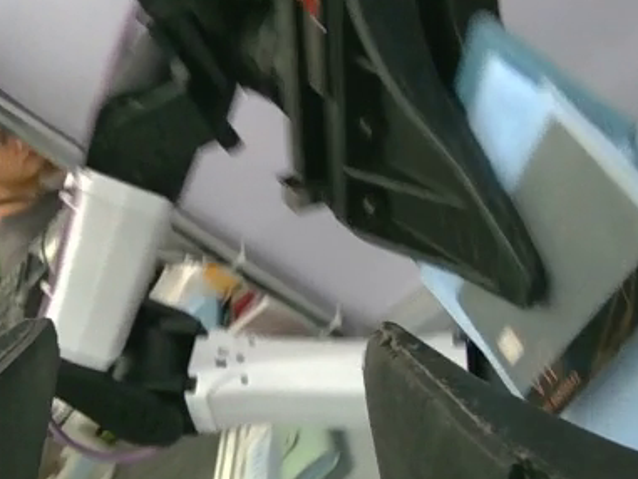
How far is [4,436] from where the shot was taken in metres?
0.11

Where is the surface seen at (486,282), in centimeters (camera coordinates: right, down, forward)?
(5.0, 1.3, 23.0)

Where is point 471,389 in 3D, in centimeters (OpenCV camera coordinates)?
(2.1, 2.1, 10.6)

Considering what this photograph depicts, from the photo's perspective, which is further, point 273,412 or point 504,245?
point 273,412

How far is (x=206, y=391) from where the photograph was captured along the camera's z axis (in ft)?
1.65

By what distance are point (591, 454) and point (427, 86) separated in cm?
16.5

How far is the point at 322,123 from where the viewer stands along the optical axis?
0.27 m

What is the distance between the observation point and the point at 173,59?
33.5cm

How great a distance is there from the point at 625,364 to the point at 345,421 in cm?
33.0

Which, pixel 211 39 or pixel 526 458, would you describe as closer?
pixel 526 458

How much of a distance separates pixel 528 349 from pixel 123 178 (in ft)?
0.75

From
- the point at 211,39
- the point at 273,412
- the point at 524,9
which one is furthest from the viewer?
the point at 524,9

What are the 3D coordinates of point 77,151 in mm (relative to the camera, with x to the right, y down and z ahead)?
(-249, -91, 722)

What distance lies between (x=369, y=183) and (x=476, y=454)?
181 mm

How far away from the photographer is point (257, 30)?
30.8cm

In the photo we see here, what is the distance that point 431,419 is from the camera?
0.344 ft

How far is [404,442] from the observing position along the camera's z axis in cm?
11.9

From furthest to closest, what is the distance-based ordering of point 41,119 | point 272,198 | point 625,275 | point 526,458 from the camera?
point 272,198
point 41,119
point 625,275
point 526,458

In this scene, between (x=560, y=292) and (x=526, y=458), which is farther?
(x=560, y=292)

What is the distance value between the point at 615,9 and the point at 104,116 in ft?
1.64

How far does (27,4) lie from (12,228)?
94.5cm

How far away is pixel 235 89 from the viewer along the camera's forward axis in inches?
13.68

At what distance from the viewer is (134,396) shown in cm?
49.3
